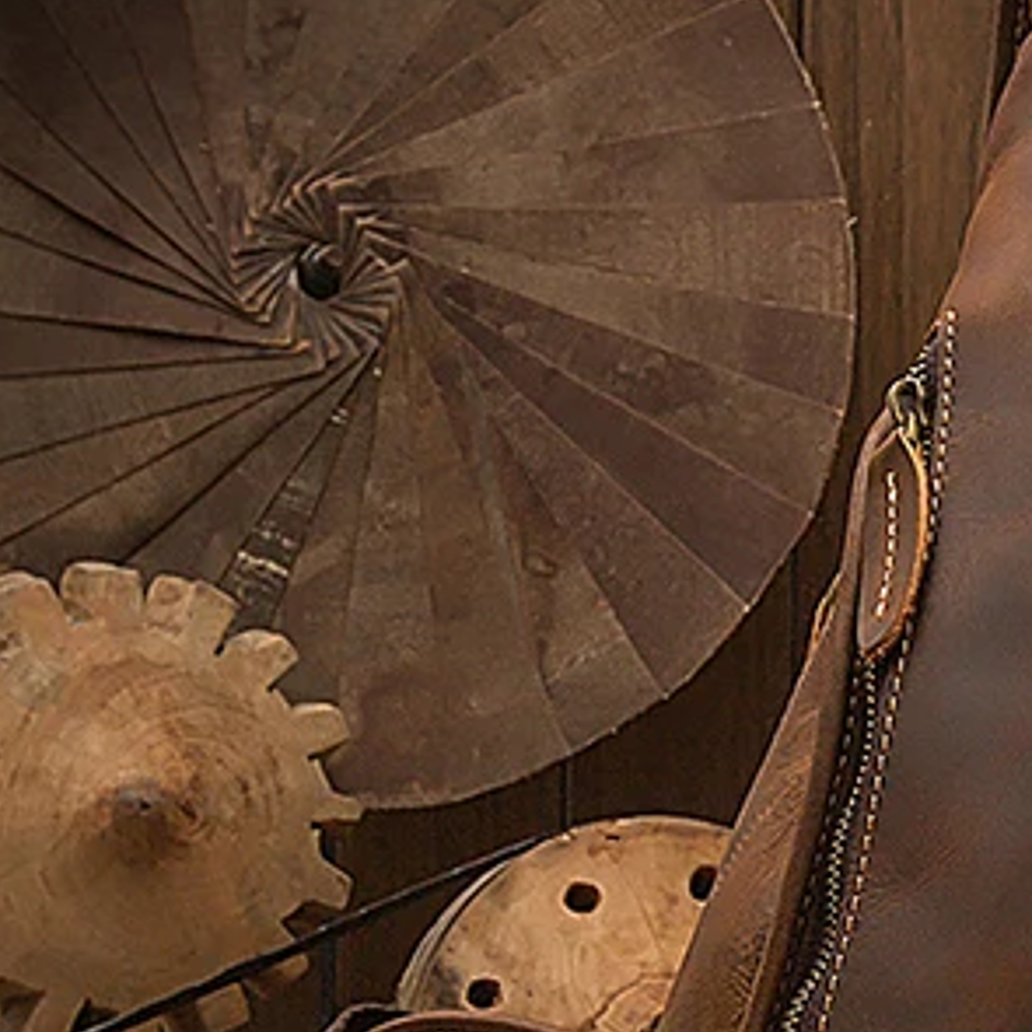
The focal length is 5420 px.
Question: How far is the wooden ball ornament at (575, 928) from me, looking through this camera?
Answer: 1.53 metres

